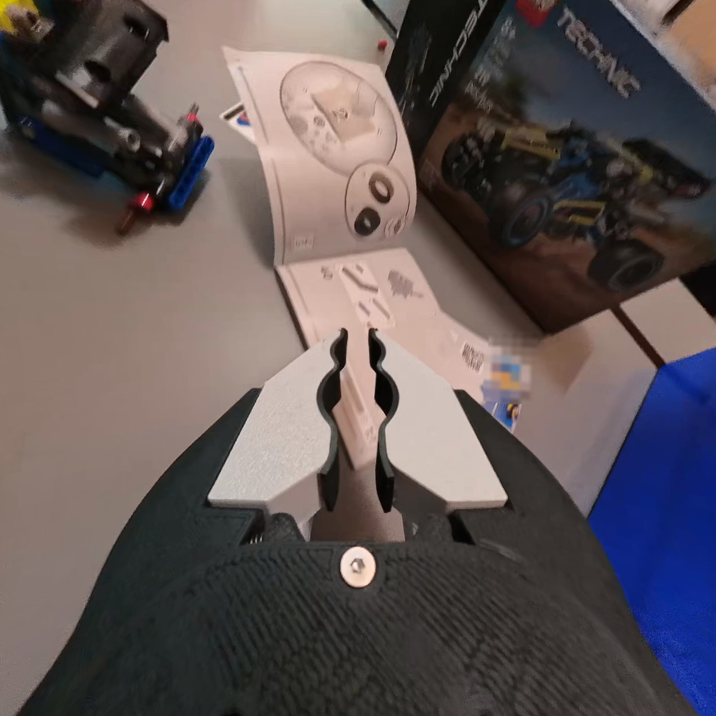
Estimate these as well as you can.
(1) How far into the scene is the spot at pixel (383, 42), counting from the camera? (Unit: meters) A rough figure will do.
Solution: Around 0.33 m
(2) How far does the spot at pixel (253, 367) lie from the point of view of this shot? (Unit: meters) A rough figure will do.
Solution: Around 0.17 m
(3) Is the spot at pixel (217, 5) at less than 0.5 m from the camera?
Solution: Yes
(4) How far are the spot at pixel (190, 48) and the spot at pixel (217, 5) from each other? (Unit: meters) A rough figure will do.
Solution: Around 0.07 m
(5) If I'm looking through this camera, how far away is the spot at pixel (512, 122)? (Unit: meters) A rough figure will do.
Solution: Around 0.20 m
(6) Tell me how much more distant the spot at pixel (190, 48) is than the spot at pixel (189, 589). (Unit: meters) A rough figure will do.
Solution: Around 0.19 m
